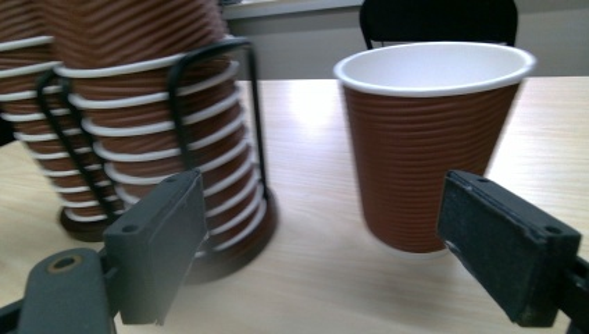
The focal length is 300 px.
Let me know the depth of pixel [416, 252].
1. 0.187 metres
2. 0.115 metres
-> 1
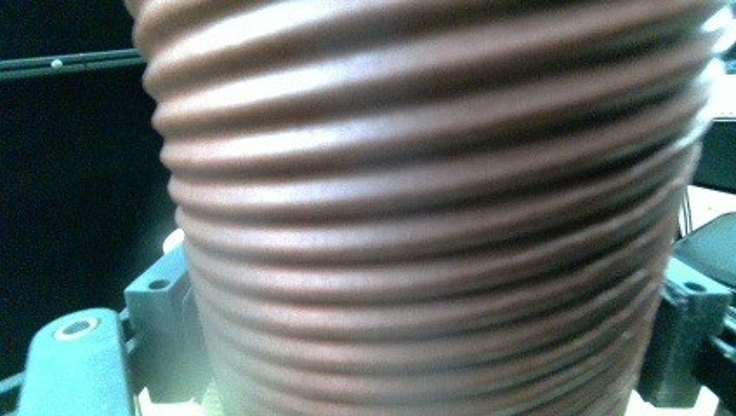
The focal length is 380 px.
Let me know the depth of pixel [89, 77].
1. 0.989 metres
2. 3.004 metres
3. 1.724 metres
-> 1
